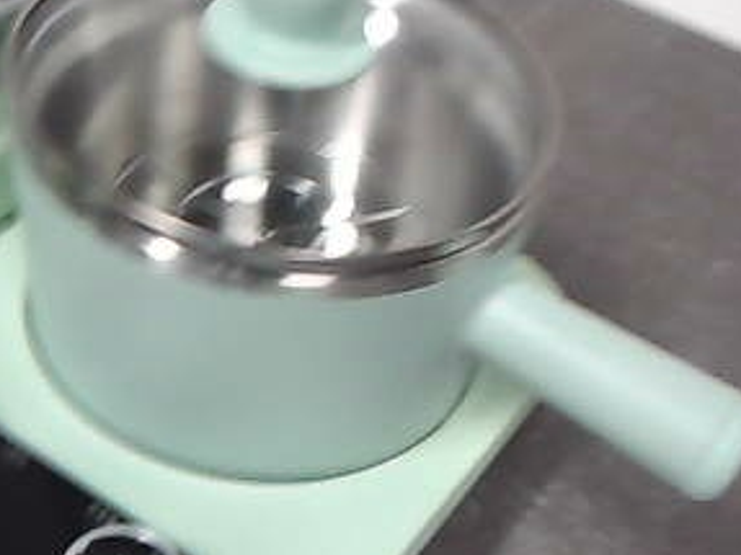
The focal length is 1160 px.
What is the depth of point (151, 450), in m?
0.35
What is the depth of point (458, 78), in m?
0.37
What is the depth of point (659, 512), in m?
0.44
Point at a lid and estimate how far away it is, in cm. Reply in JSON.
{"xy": [365, 107], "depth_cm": 37.9}
